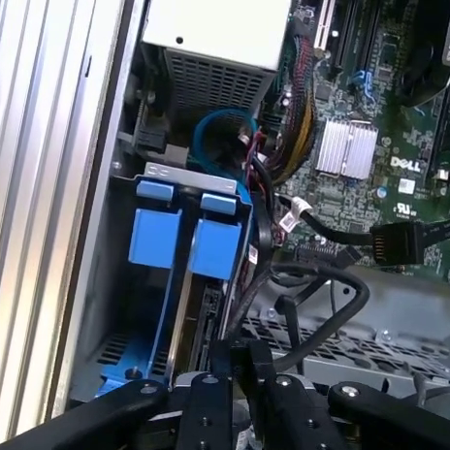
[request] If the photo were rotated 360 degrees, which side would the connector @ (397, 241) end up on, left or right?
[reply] right
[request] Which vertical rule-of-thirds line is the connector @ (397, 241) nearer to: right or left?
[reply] right
